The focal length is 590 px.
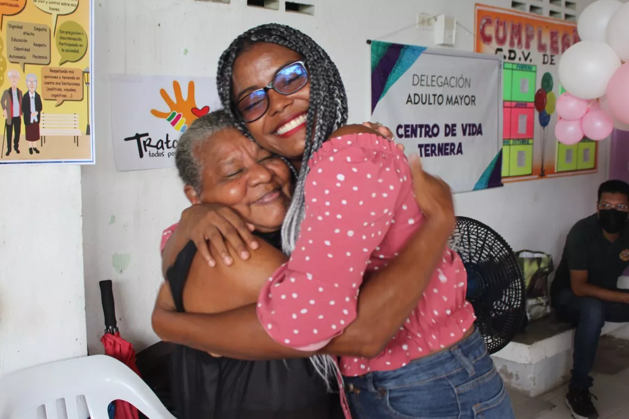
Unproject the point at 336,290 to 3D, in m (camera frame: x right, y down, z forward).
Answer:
(0.04, 0.14, 0.98)

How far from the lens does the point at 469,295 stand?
2.54 meters

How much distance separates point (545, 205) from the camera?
183 inches

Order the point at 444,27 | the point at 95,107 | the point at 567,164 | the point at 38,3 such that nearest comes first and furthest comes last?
the point at 38,3, the point at 95,107, the point at 444,27, the point at 567,164

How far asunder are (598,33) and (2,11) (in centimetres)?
279

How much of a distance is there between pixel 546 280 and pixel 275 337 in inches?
143

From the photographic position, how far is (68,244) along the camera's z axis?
82.6 inches

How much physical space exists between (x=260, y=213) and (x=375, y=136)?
434 mm

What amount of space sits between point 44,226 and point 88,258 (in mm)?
440

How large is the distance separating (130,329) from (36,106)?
1.10 metres

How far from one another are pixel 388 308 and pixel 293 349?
0.62 feet

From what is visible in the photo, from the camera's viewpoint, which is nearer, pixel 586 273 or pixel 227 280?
pixel 227 280

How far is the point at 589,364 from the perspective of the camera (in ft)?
11.9

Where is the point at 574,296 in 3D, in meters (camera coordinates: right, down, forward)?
(1.73, 0.58, 3.93)

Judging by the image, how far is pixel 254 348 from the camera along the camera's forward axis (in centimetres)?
108

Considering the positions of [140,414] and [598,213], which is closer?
[140,414]

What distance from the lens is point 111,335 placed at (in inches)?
91.1

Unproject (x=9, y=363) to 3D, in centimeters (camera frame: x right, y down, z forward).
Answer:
(-105, 53, 201)

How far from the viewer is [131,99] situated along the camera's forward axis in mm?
2502

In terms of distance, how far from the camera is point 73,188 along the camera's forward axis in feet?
6.86

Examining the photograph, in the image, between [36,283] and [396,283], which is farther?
[36,283]

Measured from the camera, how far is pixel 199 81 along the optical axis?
2.70 metres

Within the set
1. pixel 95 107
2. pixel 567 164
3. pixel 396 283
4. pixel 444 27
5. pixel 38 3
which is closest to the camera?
pixel 396 283
